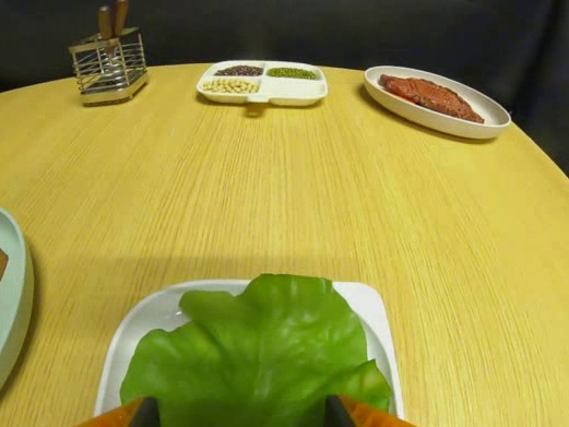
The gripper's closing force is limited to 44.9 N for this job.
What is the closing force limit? The closing force limit is 44.9 N.
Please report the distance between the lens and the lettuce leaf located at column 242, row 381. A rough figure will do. 5 inches
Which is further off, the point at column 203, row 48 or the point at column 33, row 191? the point at column 203, row 48
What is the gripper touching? The gripper seems to be touching a green lettuce leaf.
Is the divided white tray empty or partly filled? Partly filled
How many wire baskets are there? There is one wire basket.
